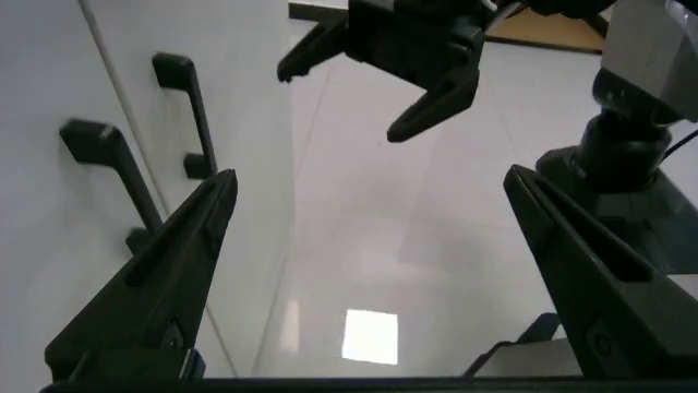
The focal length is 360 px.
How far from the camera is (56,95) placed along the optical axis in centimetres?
15.9

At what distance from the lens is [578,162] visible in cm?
39.8

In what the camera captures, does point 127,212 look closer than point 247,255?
Yes

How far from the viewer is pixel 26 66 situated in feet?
0.470

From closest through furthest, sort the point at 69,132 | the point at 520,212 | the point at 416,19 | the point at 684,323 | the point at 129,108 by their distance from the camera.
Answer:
the point at 684,323, the point at 520,212, the point at 69,132, the point at 129,108, the point at 416,19

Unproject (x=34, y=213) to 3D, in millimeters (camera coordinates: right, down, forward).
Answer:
(-138, 6, 155)

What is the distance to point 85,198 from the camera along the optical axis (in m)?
0.183

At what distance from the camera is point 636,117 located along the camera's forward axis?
33.9 centimetres

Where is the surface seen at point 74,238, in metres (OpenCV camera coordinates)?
(-0.138, 0.020, 0.179)

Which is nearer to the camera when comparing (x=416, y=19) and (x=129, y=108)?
(x=129, y=108)

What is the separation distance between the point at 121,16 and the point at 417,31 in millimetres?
196

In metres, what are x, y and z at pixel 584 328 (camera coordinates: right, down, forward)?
(0.061, 0.033, 0.091)

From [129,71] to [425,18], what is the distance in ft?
0.669

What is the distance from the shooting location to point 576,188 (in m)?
0.397

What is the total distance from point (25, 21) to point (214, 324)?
32.5 centimetres

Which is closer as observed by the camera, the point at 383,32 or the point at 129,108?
the point at 129,108

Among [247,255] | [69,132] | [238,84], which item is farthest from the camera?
[247,255]

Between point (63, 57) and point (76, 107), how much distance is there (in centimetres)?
2.3

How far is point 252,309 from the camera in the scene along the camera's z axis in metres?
0.556

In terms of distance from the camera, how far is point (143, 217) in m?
0.202

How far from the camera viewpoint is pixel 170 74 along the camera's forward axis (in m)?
0.224

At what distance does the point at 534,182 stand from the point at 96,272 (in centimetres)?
22.4
